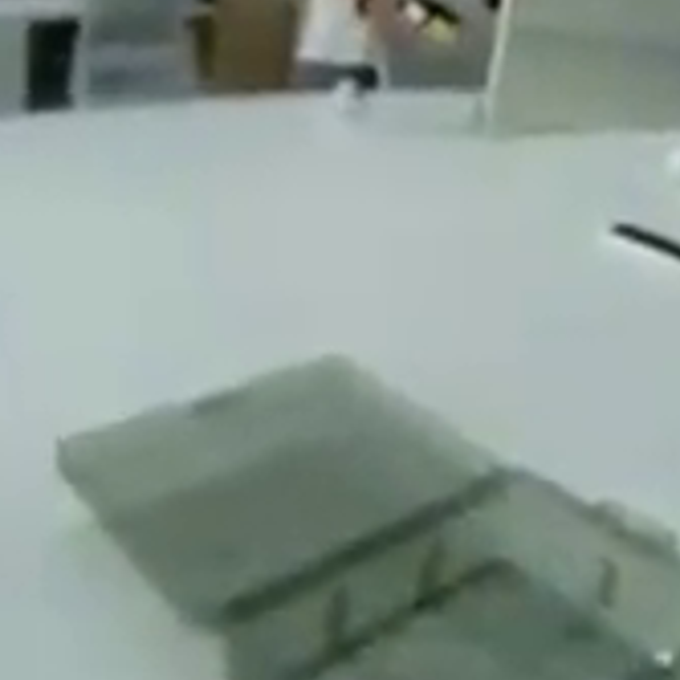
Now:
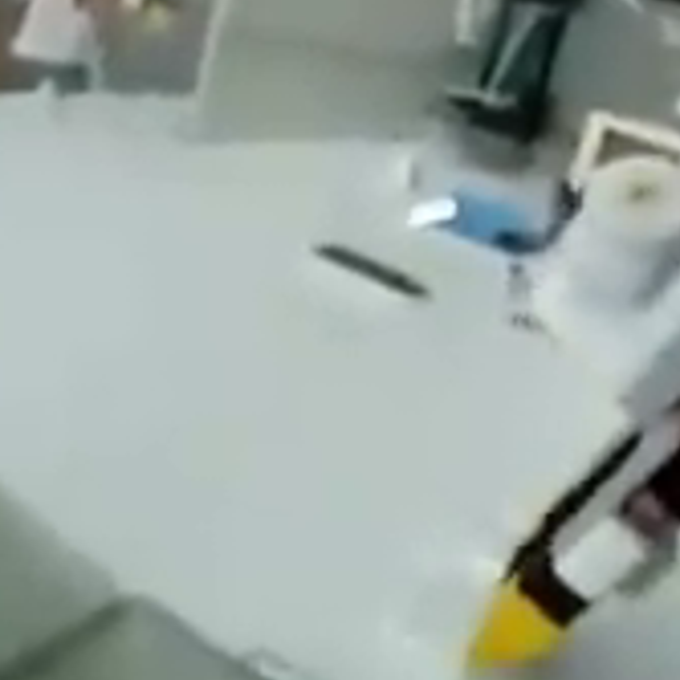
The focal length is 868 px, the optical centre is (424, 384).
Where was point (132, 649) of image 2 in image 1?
[510, 506]
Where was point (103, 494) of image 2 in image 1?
[465, 413]
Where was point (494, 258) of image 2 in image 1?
out of view
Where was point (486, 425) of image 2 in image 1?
out of view
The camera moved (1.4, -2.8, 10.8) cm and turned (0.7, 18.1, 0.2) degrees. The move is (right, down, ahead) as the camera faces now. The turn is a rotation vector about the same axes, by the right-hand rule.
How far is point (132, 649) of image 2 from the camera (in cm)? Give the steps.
Match in image 1: (510, 506)
Lens distortion: too large to triangulate
Depth by eye ≈ 26.1 cm
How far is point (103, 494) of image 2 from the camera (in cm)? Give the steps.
Match in image 1: (465, 413)
Lens distortion: too large to triangulate
Depth by eye ≈ 38.2 cm
